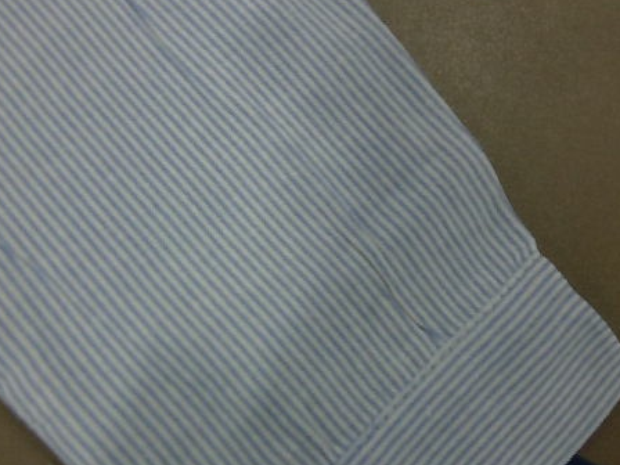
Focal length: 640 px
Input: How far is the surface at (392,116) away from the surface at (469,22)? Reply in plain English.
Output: Around 3.9 centimetres, point to point.
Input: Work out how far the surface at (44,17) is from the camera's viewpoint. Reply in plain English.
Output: The depth is 16.8 centimetres.
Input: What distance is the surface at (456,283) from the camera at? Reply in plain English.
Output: Approximately 16.5 centimetres.
